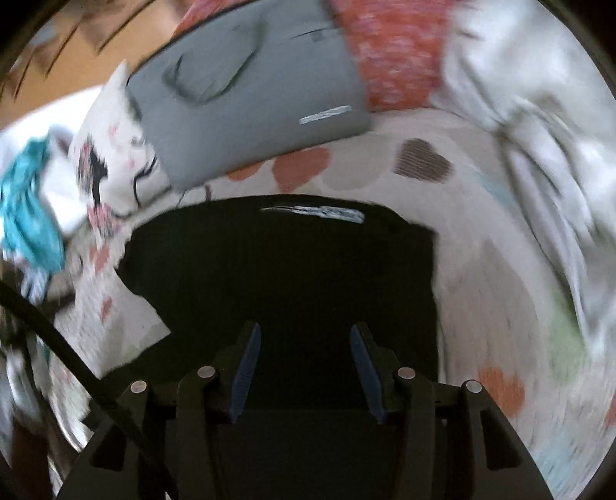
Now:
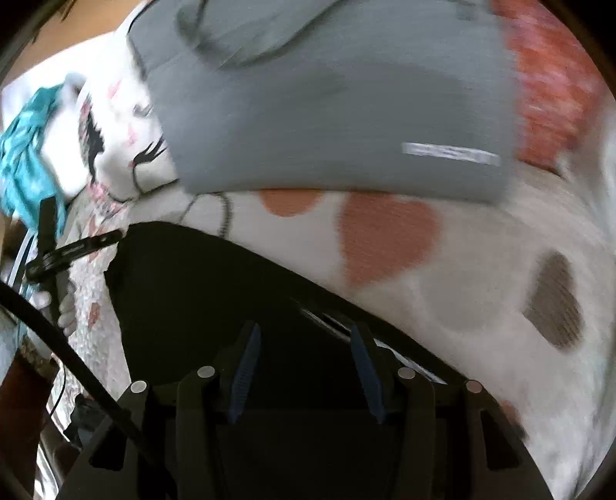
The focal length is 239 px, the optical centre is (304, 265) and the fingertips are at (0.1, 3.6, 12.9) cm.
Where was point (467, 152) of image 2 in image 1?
[332, 111]
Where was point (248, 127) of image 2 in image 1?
[214, 137]
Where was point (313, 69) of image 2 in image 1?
[244, 95]
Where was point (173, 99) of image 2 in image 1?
[162, 129]
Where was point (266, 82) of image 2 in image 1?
[220, 109]
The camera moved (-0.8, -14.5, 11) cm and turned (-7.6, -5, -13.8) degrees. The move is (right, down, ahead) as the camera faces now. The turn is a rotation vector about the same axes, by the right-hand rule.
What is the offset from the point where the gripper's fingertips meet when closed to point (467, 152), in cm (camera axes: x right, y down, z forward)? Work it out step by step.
Same point in image 1: (332, 111)
Lens distortion: too large to triangulate
Depth ≈ 13.4 cm
Right of the camera ≈ 12.3 cm
Down from the camera ≈ -8.5 cm
From the fingertips = (right, down, depth) − fingertips = (12.3, -8.5, 13.4) − (0.1, 3.6, 12.9) = (12.2, -12.1, 0.5) cm
Between the fingers? no
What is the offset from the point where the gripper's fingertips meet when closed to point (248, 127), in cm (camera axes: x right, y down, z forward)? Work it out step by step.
Same point in image 1: (214, 137)
Lens distortion: too large to triangulate
Depth ≈ 19.1 cm
Right of the camera ≈ -5.2 cm
Down from the camera ≈ -12.8 cm
From the fingertips = (right, down, depth) − fingertips = (-5.2, -12.8, 19.1) − (0.1, 3.6, 12.9) = (-5.3, -16.4, 6.2) cm
Between the fingers? no
